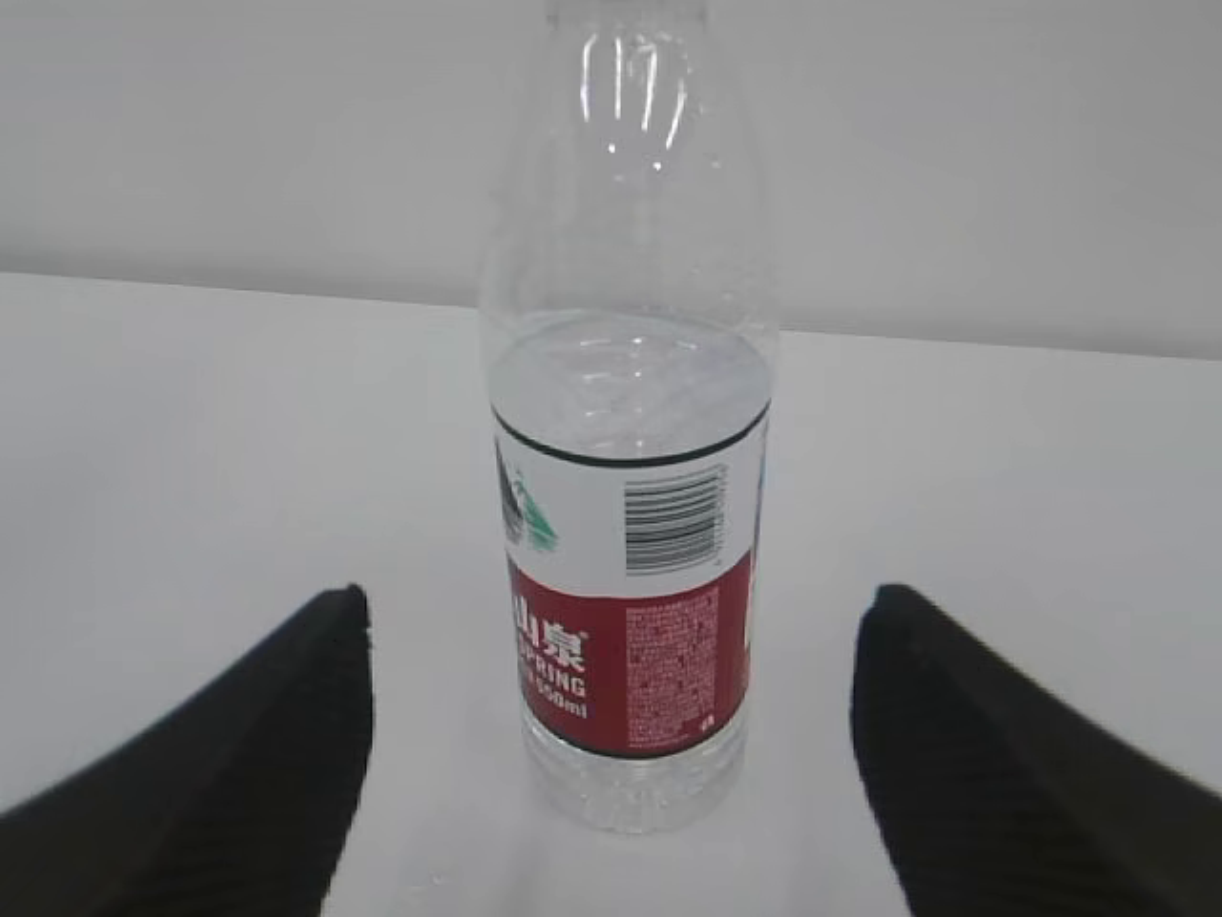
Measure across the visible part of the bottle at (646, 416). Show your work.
Actual span ≈ 5.7 cm
Endpoints: (495, 416), (766, 416)
Apparent span = 766 - 495 = 271 px
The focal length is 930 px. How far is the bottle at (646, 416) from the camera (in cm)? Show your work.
Distance from the camera = focal length * actual span / apparent span = 930 * 5.7 / 271 = 19.6 cm
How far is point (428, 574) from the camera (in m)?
0.342
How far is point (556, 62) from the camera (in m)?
0.458
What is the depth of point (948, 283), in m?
0.485
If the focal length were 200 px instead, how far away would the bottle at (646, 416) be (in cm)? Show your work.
Distance from the camera = focal length * actual span / apparent span = 200 * 5.7 / 271 = 4.2 cm
